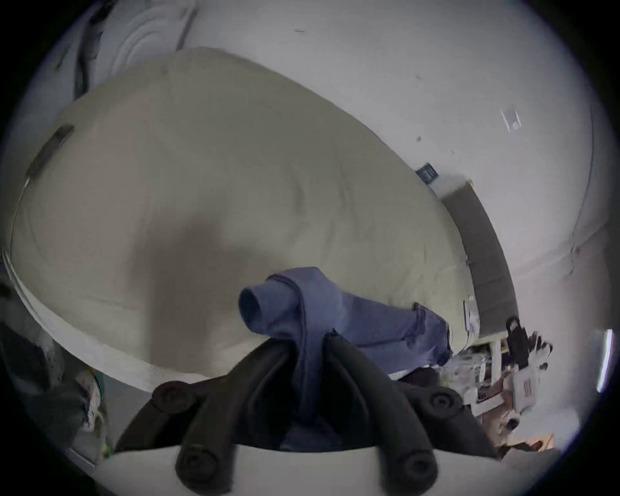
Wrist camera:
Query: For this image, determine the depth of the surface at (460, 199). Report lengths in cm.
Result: Around 106.0 cm.
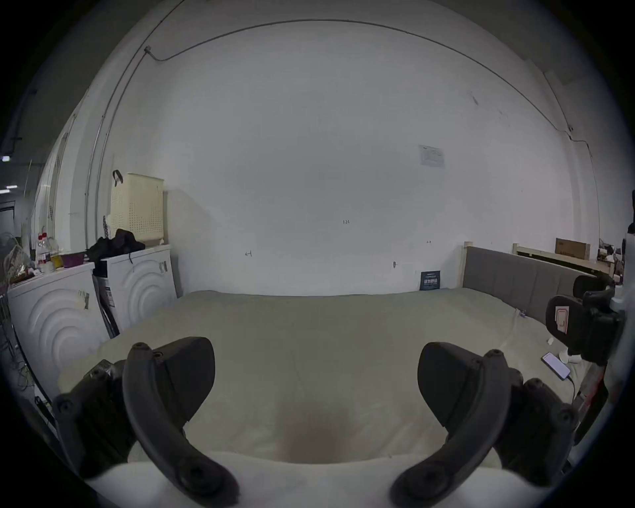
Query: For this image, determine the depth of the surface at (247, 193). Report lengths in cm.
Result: Around 114.6 cm.
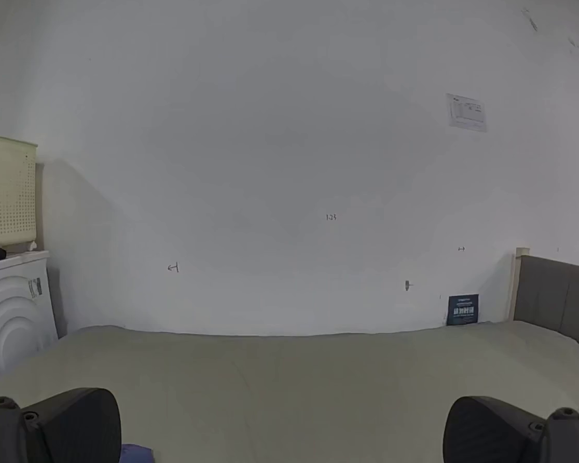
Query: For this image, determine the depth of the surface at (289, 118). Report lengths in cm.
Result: Around 114.7 cm.
